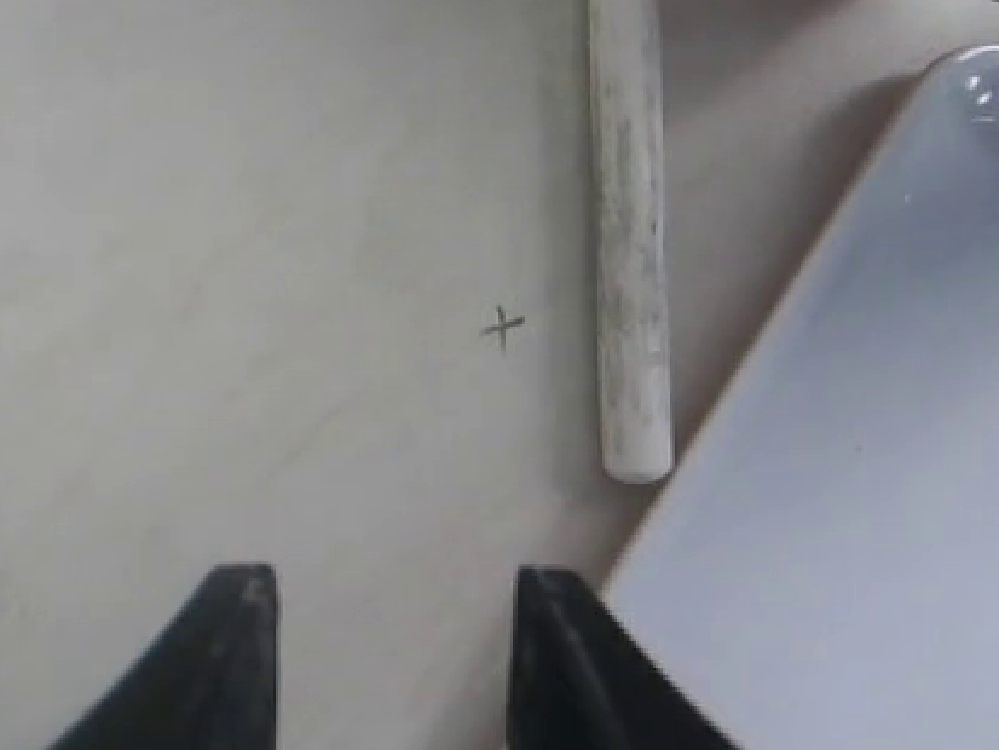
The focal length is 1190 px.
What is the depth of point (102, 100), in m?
0.212
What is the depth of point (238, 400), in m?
0.223
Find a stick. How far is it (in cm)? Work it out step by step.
Location: (625, 436)
Edges: (596, 146), (659, 145)
Apparent size = √((659 - 596)² + (146 - 145)²) = 63 px
Actual size ≈ 1.3 cm
Distance = focal length × actual size / apparent size = 1190 × 1.3 / 63 = 24.6 cm
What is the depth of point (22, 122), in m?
0.208
